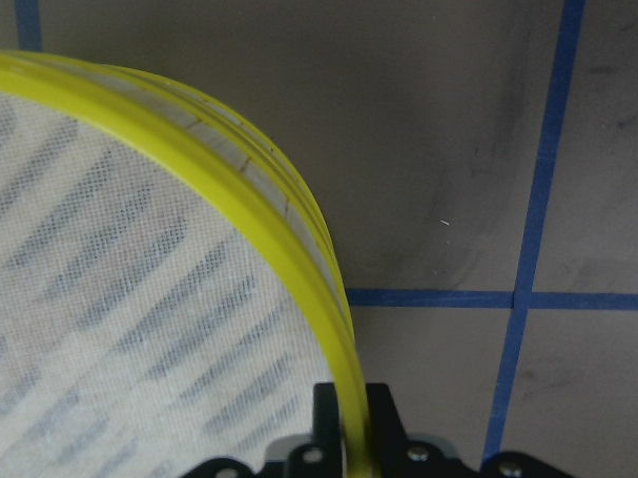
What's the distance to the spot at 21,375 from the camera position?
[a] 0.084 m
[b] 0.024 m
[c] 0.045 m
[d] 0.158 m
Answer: d
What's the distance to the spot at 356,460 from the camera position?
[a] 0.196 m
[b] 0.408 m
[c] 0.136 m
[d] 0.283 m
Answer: c
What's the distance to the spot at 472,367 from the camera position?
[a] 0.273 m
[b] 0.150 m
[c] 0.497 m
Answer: a
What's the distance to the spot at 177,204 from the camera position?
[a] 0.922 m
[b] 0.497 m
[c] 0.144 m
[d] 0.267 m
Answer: c
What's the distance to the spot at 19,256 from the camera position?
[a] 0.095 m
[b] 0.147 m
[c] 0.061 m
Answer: b
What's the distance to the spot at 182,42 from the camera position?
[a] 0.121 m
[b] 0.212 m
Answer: b
